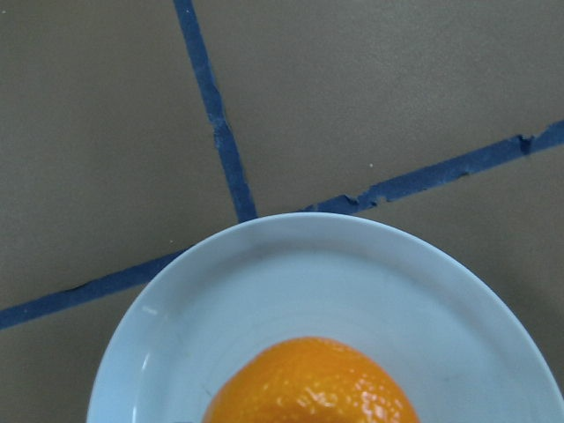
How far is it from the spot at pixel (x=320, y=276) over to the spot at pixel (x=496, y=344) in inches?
Around 2.9 in.
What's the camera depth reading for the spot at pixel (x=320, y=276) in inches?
The spot at pixel (x=320, y=276) sits about 7.0 in away.
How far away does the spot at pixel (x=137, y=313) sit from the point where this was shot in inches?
About 7.1 in from the camera.
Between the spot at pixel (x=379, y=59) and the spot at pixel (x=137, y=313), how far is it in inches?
About 6.4 in apart.
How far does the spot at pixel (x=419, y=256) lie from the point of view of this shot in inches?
It's 6.3 in away.
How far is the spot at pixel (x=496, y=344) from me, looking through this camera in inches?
Roughly 6.1 in.
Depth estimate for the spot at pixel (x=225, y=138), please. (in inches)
Looks like 8.0 in.
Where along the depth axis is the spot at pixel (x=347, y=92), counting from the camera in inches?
7.7 in from the camera.
